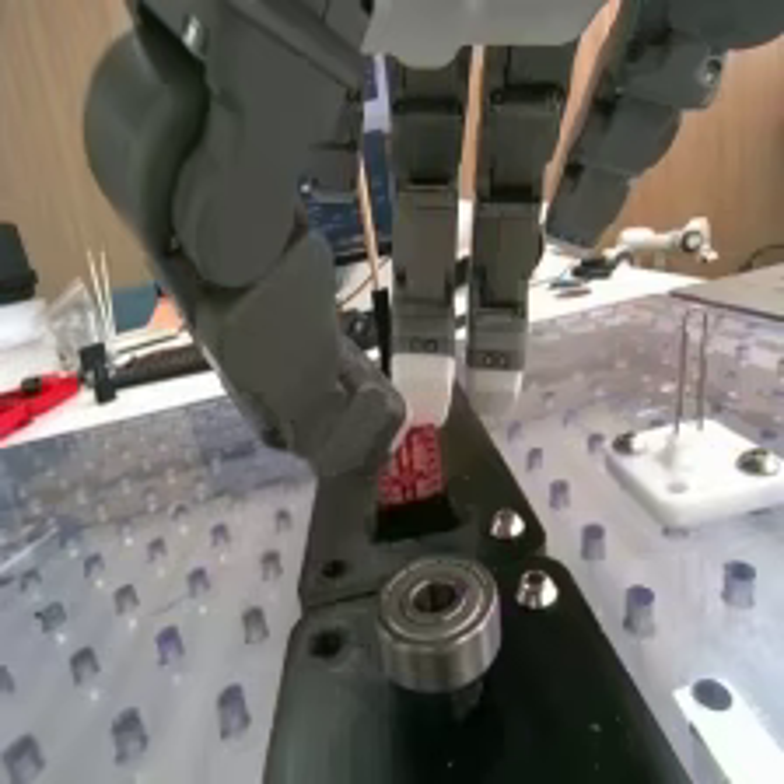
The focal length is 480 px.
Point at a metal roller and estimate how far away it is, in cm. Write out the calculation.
Position in the image: (439, 621)
Edges: (376, 628), (498, 628)
Size in the image = 498 - 376 = 122 px
True size ≈ 2.2 cm
Depth = focal length * true size / size in the image = 480 * 2.2 / 122 = 8.7 cm
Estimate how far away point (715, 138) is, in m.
2.47
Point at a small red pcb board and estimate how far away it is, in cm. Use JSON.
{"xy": [414, 470], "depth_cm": 14.7}
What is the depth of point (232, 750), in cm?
10.3
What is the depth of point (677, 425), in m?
0.15
